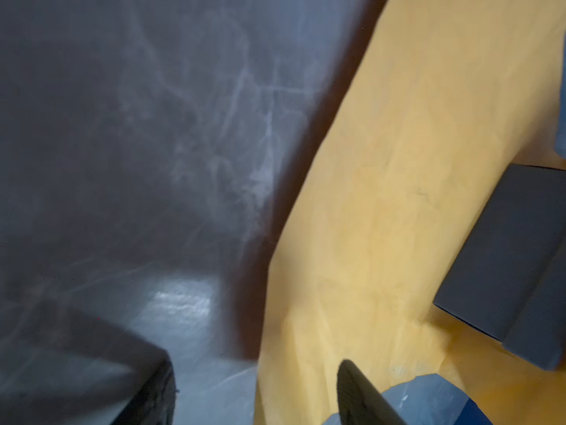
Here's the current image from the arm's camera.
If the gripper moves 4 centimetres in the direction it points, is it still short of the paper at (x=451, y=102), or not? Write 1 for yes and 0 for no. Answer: 1
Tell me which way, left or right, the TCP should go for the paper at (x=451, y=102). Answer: right
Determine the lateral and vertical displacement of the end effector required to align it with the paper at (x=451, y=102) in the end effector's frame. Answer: right: 9.2 centimetres, up: 8.2 centimetres
